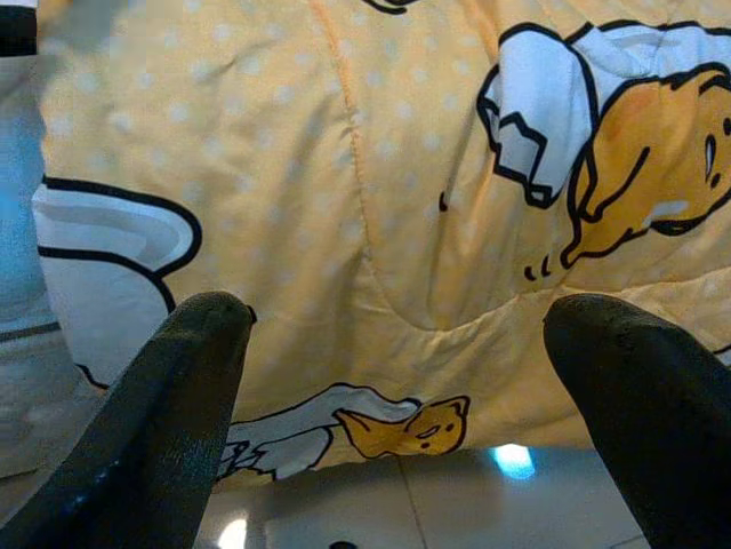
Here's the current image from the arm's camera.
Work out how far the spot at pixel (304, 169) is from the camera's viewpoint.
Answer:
About 27 centimetres from the camera.
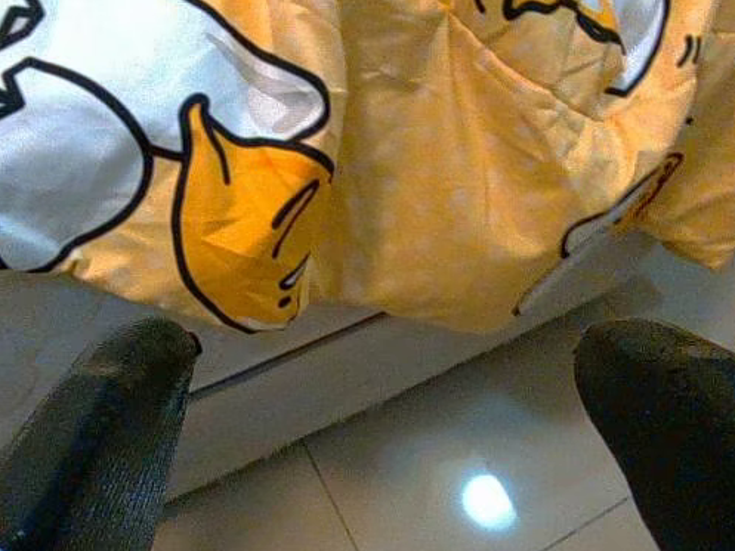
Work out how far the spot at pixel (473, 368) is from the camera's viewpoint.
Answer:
About 86 centimetres from the camera.
